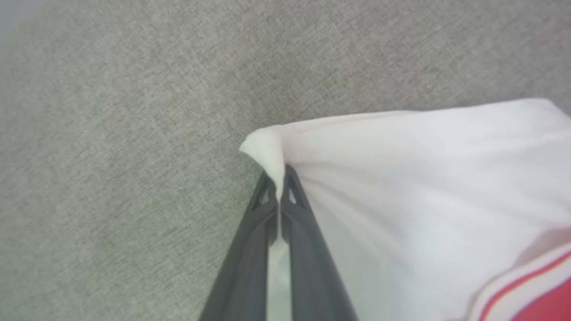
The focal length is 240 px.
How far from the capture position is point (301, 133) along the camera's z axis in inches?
3.66

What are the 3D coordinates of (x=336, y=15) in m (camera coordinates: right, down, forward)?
(0.020, -0.056, 0.088)

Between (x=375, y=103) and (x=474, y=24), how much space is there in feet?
0.15

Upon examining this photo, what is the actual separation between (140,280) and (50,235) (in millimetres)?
51

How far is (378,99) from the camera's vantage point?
89mm

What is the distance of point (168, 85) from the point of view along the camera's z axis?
9.7 cm

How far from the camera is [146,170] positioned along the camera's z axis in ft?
0.33

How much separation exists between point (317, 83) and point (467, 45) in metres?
0.06

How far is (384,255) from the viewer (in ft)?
0.31

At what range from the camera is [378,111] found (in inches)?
3.54

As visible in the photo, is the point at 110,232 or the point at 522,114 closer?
the point at 522,114

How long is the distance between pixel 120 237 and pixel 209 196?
47 millimetres

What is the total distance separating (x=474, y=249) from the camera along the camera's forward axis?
9.1 centimetres

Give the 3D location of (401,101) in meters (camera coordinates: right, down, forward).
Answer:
(0.044, -0.022, 0.089)

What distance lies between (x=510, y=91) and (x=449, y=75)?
0.02 meters

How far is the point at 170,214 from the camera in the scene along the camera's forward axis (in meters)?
0.10

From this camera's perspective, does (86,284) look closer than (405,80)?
No

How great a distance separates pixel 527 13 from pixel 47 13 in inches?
8.08

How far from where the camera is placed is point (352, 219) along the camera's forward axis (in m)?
0.10

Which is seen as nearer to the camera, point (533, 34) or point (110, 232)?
point (533, 34)

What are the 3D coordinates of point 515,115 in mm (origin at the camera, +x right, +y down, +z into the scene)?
(87, -17, 84)
